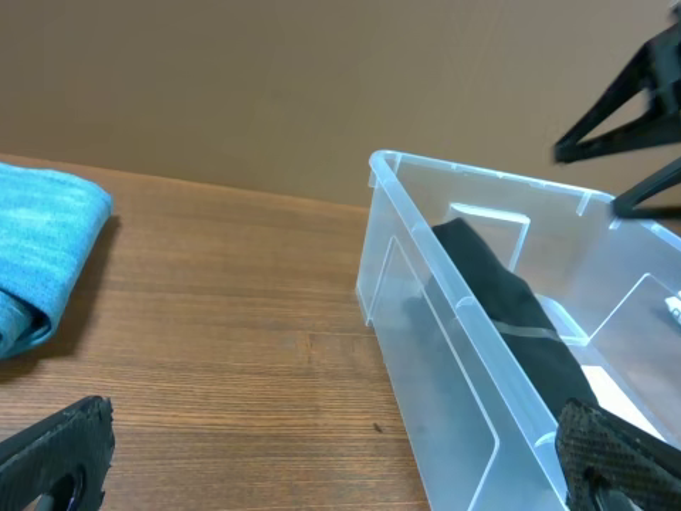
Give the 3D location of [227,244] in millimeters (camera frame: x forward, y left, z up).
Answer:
(476, 117, 11)

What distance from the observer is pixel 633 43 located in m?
0.561

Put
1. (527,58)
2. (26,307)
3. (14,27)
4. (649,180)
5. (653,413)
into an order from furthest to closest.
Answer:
(527,58) > (14,27) > (653,413) > (649,180) > (26,307)

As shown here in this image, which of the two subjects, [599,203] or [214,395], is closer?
[214,395]

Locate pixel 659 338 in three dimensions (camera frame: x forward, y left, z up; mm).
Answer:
(402, -280, -73)

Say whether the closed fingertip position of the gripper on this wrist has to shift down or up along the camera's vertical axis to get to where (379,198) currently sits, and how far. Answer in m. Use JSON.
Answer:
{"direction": "up", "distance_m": 0.082}

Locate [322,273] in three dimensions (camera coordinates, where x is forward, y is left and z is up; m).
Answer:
(0.473, 0.018, -0.018)

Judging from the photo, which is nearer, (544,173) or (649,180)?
(649,180)

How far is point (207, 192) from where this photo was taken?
0.568 metres

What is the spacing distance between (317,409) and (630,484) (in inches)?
10.45

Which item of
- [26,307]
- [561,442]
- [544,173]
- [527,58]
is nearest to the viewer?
[561,442]

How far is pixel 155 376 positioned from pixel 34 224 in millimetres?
158

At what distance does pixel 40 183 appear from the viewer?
404 millimetres

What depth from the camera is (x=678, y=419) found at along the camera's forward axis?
371mm

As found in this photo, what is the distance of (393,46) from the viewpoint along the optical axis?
1.723 feet

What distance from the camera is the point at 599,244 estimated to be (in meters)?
0.480

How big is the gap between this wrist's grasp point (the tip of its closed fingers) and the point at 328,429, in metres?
0.228

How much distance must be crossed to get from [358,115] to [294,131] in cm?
8.0

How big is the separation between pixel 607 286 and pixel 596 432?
44.5 cm

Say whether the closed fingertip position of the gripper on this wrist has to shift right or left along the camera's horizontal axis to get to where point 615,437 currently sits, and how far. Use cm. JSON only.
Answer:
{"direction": "right", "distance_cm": 4.7}

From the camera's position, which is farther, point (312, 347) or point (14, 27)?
point (14, 27)

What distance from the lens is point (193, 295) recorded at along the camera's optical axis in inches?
15.52

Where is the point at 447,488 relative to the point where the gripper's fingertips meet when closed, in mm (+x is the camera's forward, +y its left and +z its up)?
(161, -61, -97)

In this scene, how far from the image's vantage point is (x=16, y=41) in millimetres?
473

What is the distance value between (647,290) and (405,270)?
0.832 feet

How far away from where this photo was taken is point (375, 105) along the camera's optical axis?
561 millimetres

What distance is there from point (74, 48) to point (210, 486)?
0.466 m
